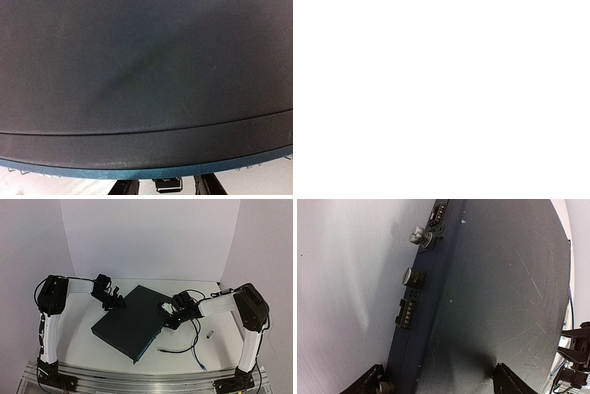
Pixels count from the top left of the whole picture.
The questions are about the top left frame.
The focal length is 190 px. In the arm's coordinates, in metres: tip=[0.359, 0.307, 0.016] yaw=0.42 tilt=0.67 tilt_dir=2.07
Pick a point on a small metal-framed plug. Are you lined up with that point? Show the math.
Small metal-framed plug: at (167, 185)
Going straight down, the gripper lands at: (166, 173)
Error right in the picture ≈ 0.002 m
Error up in the picture ≈ -0.002 m
Picture right, in the arm's axes = (cos(yaw), sin(yaw)) = (cos(0.42), sin(0.42)) = (0.913, 0.408)
Picture up, in the arm's axes = (-sin(yaw), cos(yaw)) = (-0.408, 0.913)
Move = error right × picture right + error up × picture up = 0.002 × (0.913, 0.408) + (-0.002) × (-0.408, 0.913) = (0.003, -0.001) m
Goal = tip + move = (0.359, 0.307) + (0.003, -0.001) = (0.362, 0.306) m
Length of the move = √(0.003² + (-0.001)²) = 0.003 m
Lined up (within 0.02 m)? 0.003 < 0.02, so yes
